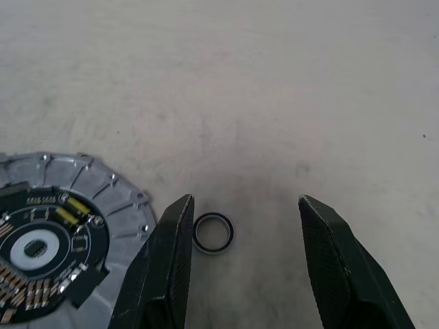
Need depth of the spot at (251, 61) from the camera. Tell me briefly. Roughly 190 mm.
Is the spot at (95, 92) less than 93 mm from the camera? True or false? False.
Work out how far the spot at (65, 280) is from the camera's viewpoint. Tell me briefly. It's roughly 97 mm from the lens.
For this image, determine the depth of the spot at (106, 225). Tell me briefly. The spot at (106, 225) sits about 111 mm away.
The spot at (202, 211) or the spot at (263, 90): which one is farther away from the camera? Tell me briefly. The spot at (263, 90).
